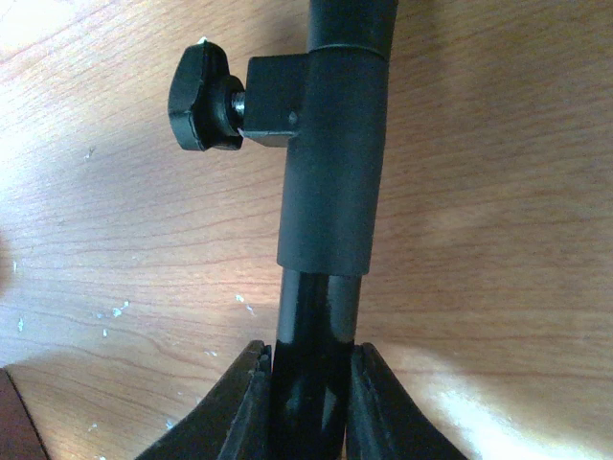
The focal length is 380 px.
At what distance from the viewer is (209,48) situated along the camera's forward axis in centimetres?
9.4

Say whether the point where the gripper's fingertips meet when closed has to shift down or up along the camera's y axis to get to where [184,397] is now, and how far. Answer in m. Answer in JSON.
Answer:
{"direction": "down", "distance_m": 0.040}

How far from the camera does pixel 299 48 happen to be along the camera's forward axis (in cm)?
11.9

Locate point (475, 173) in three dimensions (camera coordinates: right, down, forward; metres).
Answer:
(0.043, -0.014, 0.094)

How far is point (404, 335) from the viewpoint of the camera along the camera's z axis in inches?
4.18

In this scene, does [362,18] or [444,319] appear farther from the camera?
[444,319]

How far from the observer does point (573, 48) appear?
3.22 inches

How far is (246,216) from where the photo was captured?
0.442ft

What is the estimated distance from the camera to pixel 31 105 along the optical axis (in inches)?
8.56

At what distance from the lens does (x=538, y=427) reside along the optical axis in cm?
9.0

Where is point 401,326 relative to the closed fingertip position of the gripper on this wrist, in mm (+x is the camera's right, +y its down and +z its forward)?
(26, -5, 11)

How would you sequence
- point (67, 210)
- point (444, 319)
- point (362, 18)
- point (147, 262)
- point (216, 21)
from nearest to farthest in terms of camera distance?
point (362, 18) < point (444, 319) < point (216, 21) < point (147, 262) < point (67, 210)

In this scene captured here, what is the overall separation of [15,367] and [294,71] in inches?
11.33

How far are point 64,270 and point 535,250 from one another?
0.739 ft

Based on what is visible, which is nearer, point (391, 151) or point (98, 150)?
point (391, 151)

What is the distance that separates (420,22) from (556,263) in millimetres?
70

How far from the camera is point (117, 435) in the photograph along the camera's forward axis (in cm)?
18.9

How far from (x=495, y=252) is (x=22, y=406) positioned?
299 mm

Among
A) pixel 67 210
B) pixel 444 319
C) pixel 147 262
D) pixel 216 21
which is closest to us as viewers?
pixel 444 319

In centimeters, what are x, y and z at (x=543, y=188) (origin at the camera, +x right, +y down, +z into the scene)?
(5.5, -0.9, 8.6)

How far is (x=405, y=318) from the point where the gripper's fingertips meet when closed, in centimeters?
2.9

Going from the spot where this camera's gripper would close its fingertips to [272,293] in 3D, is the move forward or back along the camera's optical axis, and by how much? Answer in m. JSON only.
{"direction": "forward", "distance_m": 0.035}

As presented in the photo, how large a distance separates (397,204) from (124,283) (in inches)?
5.40

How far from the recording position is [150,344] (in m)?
0.17

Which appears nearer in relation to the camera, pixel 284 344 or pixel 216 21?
pixel 284 344

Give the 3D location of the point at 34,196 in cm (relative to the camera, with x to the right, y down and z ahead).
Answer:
(-16.3, -1.9, 22.2)

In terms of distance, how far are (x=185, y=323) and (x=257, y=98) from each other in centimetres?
10.6
